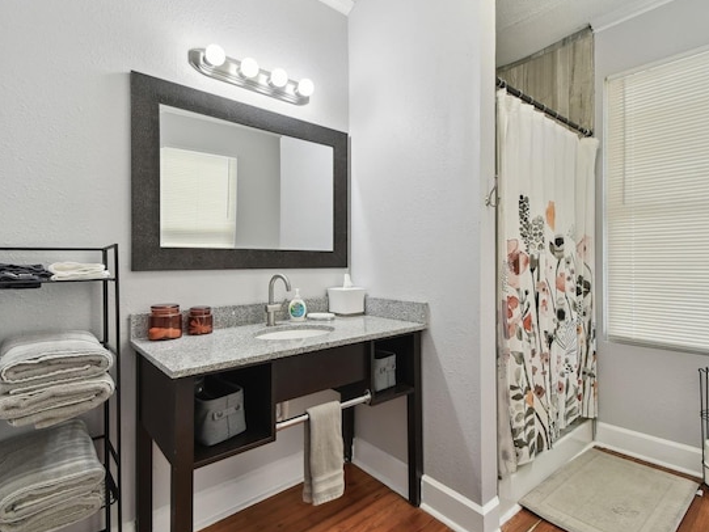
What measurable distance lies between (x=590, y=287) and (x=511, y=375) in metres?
1.04

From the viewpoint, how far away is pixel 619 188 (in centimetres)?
226

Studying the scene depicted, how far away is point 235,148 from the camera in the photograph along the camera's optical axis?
1730 millimetres

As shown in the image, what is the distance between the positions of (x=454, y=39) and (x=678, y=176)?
151 cm

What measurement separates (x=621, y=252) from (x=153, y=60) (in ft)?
8.72

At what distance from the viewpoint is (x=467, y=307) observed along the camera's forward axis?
5.07 ft

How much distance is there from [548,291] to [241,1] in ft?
6.81

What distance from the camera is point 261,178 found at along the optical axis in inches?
71.7

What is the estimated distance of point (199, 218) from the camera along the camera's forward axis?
5.33 ft

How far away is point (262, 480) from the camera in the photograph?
1.77 meters

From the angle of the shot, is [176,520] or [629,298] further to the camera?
[629,298]

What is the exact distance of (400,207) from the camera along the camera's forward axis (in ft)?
6.02

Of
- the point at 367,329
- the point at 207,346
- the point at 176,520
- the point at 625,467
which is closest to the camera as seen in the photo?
the point at 176,520

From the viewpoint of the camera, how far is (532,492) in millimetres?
1776

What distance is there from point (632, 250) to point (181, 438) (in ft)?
8.24

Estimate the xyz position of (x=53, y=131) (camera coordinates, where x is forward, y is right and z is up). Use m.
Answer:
(1.29, -1.06, 0.47)

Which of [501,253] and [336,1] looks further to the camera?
[336,1]

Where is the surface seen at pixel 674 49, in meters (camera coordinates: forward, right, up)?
(2.08, 1.78, 1.21)

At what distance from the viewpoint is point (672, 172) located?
207cm

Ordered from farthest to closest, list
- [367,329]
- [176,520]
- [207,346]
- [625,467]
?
[625,467]
[367,329]
[207,346]
[176,520]

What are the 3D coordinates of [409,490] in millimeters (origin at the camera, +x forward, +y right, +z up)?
(1717, 257, -1053)

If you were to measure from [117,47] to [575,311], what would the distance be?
2.56 meters

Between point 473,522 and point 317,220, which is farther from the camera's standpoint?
point 317,220
